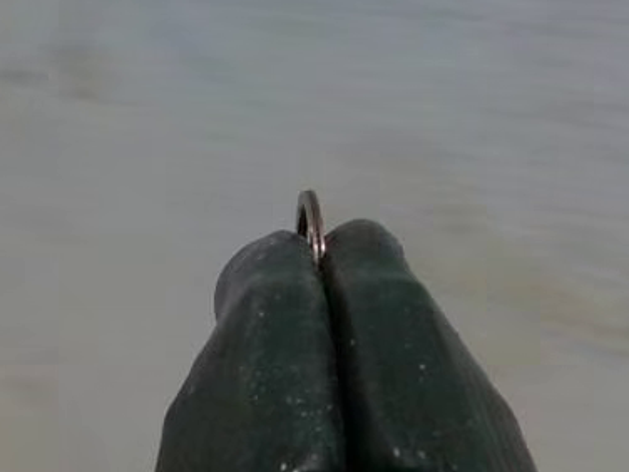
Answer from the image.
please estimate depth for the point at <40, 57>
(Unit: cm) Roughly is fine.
Its depth is about 31 cm.
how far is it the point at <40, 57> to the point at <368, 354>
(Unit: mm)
I'd say 294 mm.
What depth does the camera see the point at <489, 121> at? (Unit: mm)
Close to 226 mm.
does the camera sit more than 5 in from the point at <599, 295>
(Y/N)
Y
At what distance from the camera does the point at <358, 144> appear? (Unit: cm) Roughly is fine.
It's about 25 cm away.
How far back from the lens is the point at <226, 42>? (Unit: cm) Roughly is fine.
The point at <226, 42> sits about 26 cm away.
